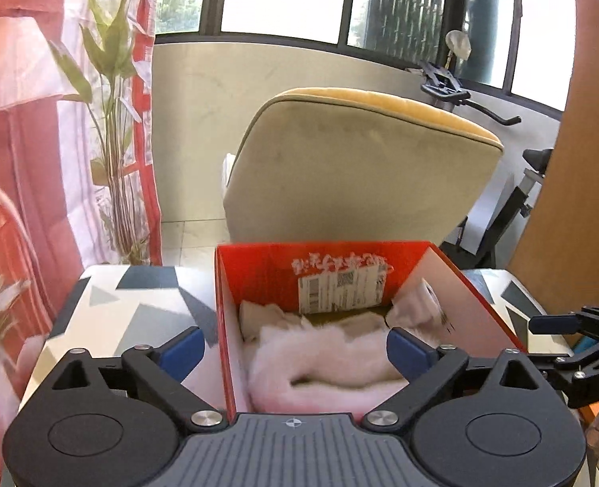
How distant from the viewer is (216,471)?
4.1 cm

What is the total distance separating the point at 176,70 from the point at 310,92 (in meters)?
1.279

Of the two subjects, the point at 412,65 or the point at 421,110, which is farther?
the point at 412,65

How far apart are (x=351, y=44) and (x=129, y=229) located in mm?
1581

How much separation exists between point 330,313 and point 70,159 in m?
0.484

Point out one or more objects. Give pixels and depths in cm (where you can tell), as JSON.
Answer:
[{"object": "exercise bike", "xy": [510, 211], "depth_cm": 95.6}, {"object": "red cardboard box", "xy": [260, 270], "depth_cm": 36.2}, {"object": "potted plant", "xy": [111, 110], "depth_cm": 46.2}, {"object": "patterned table", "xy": [133, 305], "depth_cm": 39.8}, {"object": "wooden panel", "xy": [572, 170]}]

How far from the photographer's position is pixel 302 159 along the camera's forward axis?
0.375 meters

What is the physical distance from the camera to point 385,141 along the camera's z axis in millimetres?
350

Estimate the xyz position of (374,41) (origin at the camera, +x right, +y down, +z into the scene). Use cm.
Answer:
(45.4, -122.9, 147.2)

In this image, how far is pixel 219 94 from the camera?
1332 millimetres

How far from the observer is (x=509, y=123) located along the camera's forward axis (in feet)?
3.515

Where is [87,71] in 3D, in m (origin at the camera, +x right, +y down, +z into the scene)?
(-0.351, -0.296, 0.343)

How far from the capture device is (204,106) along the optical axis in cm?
134.5

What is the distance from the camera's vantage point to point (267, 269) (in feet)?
1.192

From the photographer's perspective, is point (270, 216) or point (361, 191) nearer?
point (361, 191)

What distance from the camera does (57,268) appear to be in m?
0.358

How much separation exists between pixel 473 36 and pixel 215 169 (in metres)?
1.834

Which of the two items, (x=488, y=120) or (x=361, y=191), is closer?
(x=361, y=191)
